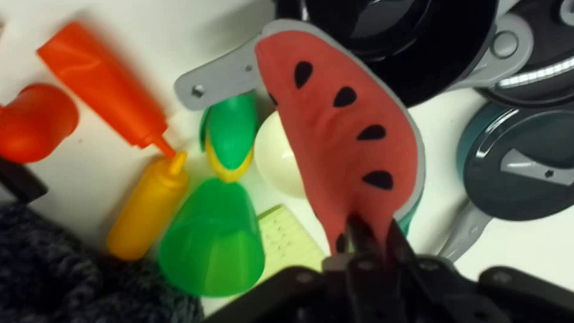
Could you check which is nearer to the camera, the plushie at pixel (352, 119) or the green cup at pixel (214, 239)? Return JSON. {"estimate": "plushie"}
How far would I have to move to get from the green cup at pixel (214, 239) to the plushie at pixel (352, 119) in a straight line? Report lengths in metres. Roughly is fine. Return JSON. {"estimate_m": 0.23}
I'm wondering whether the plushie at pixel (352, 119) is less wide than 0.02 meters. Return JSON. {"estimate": false}
